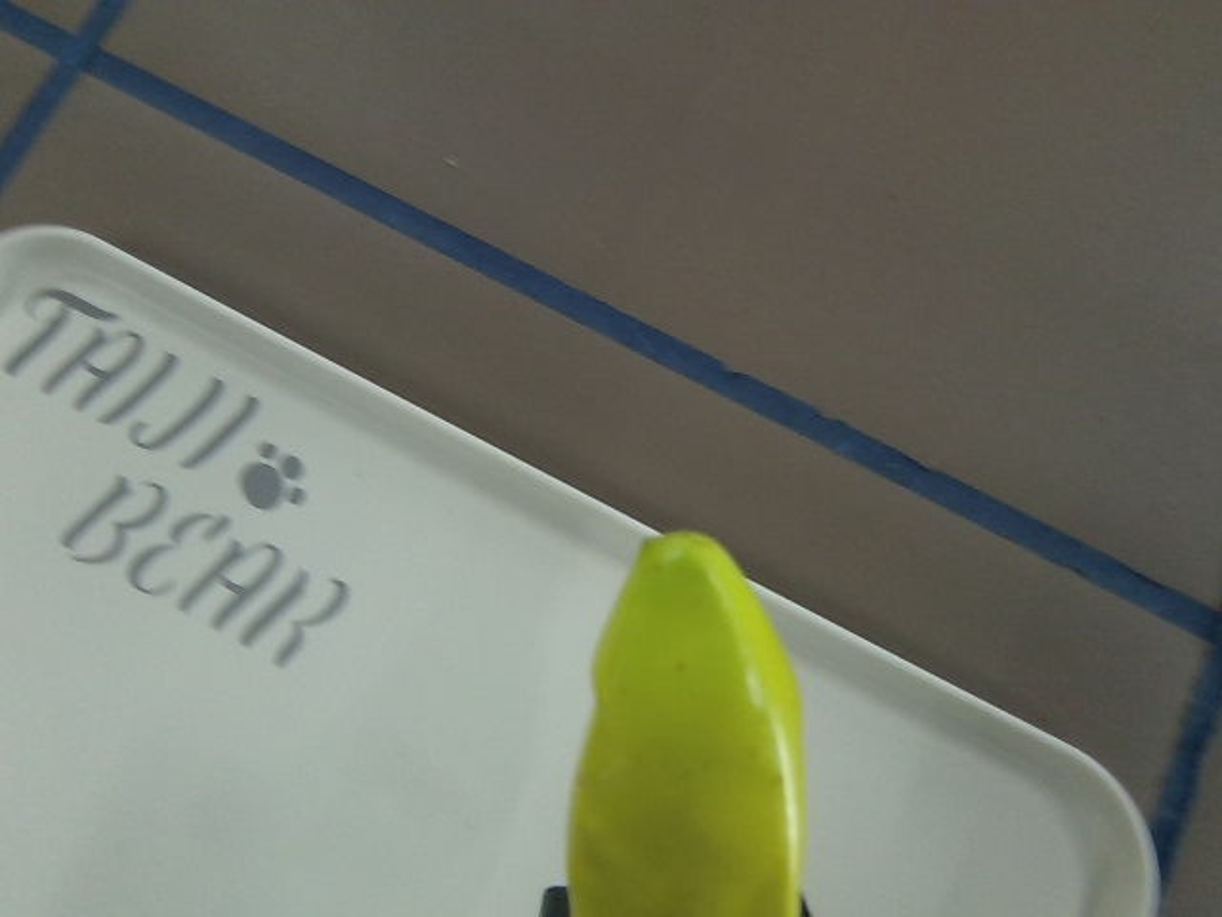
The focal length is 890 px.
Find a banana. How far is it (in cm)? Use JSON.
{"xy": [690, 793], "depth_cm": 13.0}
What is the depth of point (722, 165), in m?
0.29
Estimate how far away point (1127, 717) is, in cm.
25.9
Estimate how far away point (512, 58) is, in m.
0.30
